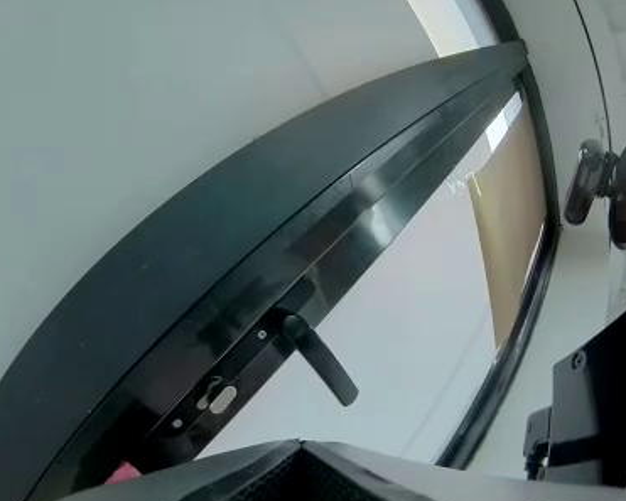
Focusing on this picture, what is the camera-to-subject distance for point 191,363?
0.158 metres

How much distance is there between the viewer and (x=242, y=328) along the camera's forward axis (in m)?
0.187

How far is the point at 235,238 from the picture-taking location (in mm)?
188

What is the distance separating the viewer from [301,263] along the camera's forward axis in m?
0.222

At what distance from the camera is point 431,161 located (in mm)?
339

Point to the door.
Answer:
(188, 282)

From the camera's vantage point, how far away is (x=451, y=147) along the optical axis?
1.226 feet
